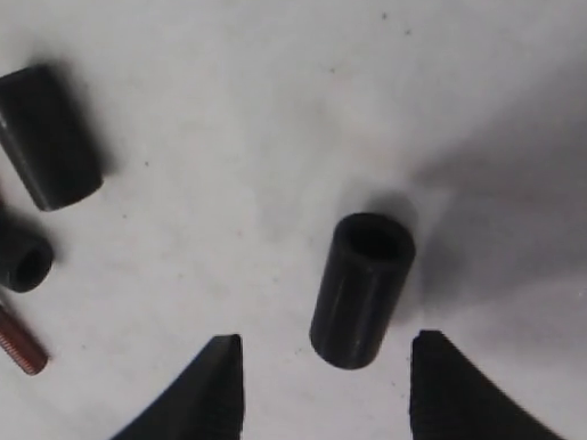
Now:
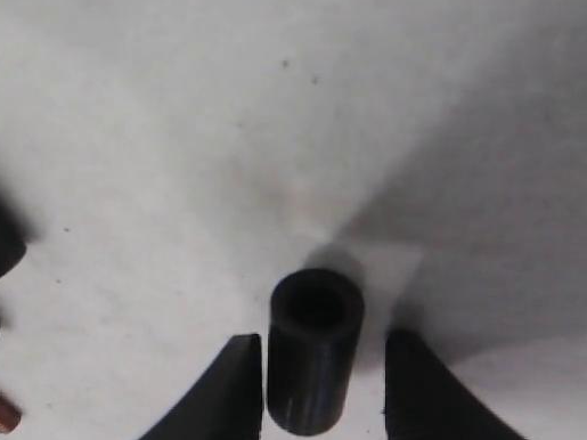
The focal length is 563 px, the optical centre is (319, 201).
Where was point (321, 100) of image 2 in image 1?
[409, 52]
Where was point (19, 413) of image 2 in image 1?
[47, 355]
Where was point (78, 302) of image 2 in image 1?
[138, 238]
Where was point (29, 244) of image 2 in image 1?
[106, 177]
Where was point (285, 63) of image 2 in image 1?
[384, 15]
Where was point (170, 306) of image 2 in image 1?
[227, 245]
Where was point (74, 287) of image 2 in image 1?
[138, 223]
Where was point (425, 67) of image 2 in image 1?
[507, 27]
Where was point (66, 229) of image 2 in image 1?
[146, 163]
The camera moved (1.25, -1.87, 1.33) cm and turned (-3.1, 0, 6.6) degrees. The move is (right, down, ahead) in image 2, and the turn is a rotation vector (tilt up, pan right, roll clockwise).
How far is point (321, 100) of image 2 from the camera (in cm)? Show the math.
In image 1: (409, 52)
Lens distortion: small
Corrected for the turn = (409, 52) rotated by (3.1, 0, -6.6) degrees = (391, 9)
Parallax in y = 9 - 100 = -91 px
Pixels from centre = 9 - 201 = -192 px
Depth = (focal length * move down - pixels from centre * move ahead) / parallax = (563 * (-1.87) - (-192) * 1.33) / (-91) = (-1052.81 - (-255.36)) / (-91) = -797.45 / (-91) = 8.8 cm
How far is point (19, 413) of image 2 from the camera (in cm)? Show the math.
In image 1: (47, 355)
Lens distortion: small
Corrected for the turn = (47, 355) rotated by (3.1, 0, -6.6) degrees = (68, 352)
Parallax in y = 352 - 413 = -61 px
Pixels from centre = 352 - 201 = 151 px
Depth = (focal length * move down - pixels from centre * move ahead) / parallax = (563 * (-1.87) - 151 * 1.33) / (-61) = (-1052.81 - 200.83) / (-61) = -1253.64 / (-61) = 20.6 cm
